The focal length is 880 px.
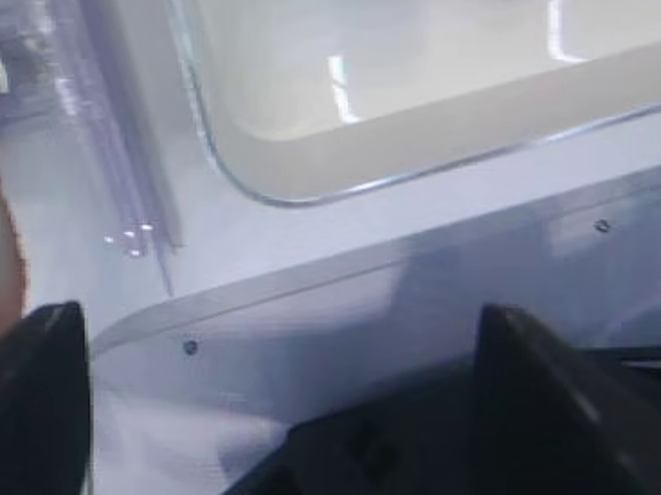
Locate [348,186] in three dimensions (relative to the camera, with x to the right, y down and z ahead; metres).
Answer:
(0.005, -0.018, 0.254)

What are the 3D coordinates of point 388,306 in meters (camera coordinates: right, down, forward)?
(0.038, 0.038, 0.593)

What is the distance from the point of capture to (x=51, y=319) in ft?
0.357

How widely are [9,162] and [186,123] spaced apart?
0.051 meters

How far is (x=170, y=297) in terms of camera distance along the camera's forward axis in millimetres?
282

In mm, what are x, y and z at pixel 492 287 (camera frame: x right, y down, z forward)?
(109, 26, 611)

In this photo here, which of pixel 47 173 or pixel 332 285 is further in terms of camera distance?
pixel 332 285

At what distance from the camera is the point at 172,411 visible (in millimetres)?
583

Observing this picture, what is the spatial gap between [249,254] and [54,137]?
73 mm

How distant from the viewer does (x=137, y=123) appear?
247mm

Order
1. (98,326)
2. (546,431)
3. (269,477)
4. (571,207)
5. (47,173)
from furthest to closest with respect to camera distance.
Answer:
(571,207) → (269,477) → (98,326) → (47,173) → (546,431)

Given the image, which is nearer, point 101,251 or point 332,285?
point 101,251

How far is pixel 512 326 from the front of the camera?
112 millimetres

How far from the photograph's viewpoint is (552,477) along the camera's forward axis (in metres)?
0.098

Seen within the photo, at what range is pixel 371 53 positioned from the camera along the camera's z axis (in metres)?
0.257

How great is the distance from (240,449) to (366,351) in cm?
10.8

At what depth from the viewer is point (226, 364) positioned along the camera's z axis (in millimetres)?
575

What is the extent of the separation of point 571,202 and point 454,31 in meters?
0.357

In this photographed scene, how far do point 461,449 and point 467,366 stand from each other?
0.121 meters

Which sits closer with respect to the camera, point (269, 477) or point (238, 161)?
point (238, 161)

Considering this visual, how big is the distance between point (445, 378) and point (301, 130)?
40.4cm

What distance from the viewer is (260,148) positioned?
25.8 centimetres

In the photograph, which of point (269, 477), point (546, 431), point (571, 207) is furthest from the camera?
point (571, 207)
